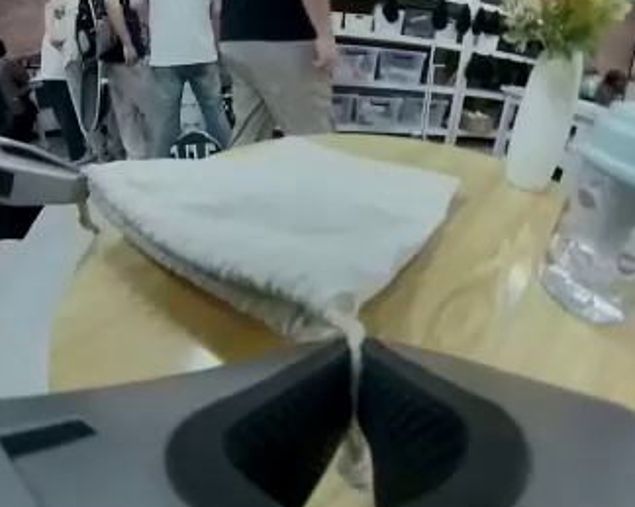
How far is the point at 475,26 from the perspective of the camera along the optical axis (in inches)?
76.82

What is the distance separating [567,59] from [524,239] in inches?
8.66

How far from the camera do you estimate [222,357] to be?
178 millimetres

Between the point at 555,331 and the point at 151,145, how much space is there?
2128mm

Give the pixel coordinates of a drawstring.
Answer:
[355,367]

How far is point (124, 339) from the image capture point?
180 millimetres

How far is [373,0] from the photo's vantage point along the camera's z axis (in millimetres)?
2124

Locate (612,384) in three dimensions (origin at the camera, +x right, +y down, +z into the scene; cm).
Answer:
(17.6, 9.3, 12.7)

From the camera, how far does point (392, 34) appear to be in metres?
2.070

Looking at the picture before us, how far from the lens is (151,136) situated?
5.549ft

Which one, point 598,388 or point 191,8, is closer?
point 598,388

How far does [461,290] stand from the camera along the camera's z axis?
0.666ft

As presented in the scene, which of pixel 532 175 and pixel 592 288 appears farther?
pixel 532 175

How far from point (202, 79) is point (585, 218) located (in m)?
1.924

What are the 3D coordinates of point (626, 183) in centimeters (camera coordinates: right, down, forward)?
(18.6, -3.4, 11.7)

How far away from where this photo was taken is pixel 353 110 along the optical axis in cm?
250.5

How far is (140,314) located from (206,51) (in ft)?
5.842

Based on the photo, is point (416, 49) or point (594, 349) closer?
point (594, 349)
